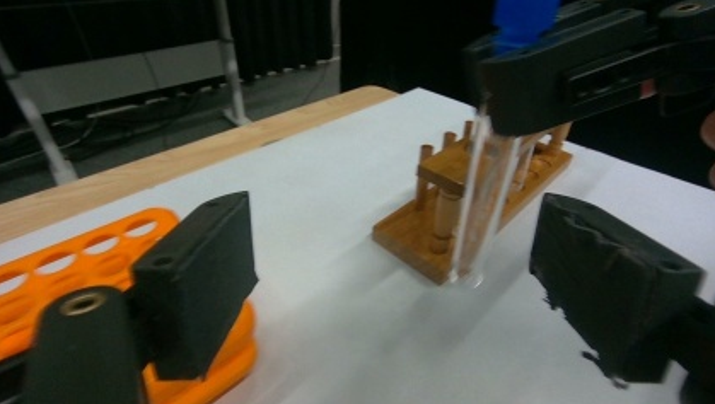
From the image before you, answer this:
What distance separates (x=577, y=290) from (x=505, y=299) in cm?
19.1

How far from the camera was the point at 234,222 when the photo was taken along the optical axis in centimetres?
9.0

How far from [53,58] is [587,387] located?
1942 mm

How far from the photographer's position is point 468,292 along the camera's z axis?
0.26m

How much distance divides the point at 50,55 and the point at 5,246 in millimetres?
1612

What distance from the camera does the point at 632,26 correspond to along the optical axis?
0.307 feet

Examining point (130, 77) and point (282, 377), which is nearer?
point (282, 377)

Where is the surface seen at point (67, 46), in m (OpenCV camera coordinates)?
(-1.163, -0.623, 1.476)

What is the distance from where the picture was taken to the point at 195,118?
187.7cm

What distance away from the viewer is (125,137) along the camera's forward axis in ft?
5.57

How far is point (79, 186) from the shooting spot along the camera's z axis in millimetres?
376

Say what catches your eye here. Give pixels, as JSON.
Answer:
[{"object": "tube", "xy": [482, 202]}]

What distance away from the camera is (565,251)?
8.0 centimetres

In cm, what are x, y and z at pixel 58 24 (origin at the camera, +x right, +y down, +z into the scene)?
(-115.9, -68.9, 142.9)

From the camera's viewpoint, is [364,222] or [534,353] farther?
[364,222]

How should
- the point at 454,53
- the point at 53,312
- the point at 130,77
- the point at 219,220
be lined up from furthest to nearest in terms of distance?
1. the point at 130,77
2. the point at 454,53
3. the point at 219,220
4. the point at 53,312

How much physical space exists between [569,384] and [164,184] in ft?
1.17

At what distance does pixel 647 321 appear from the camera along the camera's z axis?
0.205 feet
